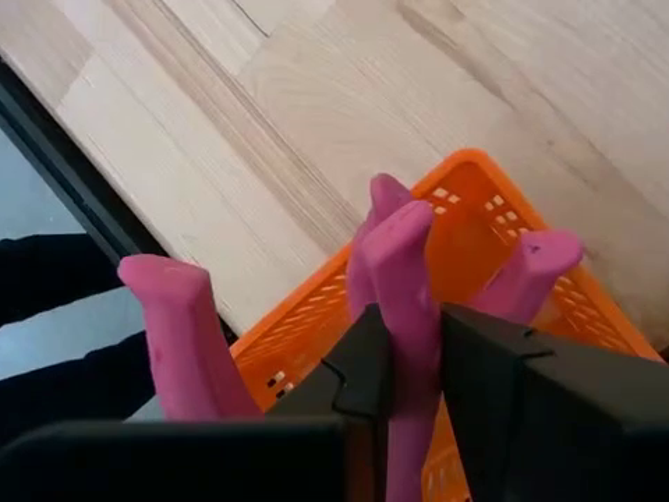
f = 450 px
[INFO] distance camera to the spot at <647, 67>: 16.5 centimeters.
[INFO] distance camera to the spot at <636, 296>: 17.7 centimeters.
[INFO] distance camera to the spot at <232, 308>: 24.7 centimeters.
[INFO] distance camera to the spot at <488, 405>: 6.7 centimeters.
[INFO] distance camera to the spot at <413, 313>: 8.7 centimeters.
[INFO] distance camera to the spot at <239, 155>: 23.3 centimeters.
